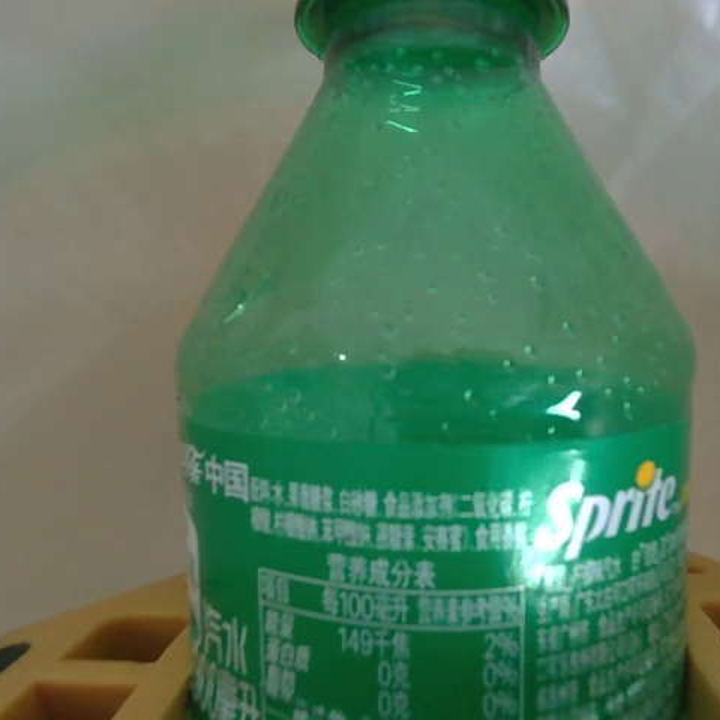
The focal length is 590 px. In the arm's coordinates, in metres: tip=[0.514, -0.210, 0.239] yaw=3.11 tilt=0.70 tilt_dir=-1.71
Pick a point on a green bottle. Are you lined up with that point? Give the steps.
Green bottle: at (438, 375)
Spot straight below the gripper: (436, 569)
Offset right in the image ≈ -0.005 m
Offset up in the image ≈ 0.021 m
Image right, in the arm's axes = (cos(yaw), sin(yaw)) = (cos(3.11), sin(3.11)) = (-1.000, 0.032)
Image up, in the arm's axes = (-sin(yaw), cos(yaw)) = (-0.032, -1.000)
Move = offset right × image right + offset up × image up = -0.005 × (-1.000, 0.032) + 0.021 × (-0.032, -1.000) = (0.004, -0.021) m
Target = tip + move = (0.514, -0.210) + (0.004, -0.021) = (0.518, -0.231) m
Distance to move = √(0.004² + (-0.021)²) = 0.021 m
Lined up (within 0.02 m)? 0.021 ≥ 0.02, so no
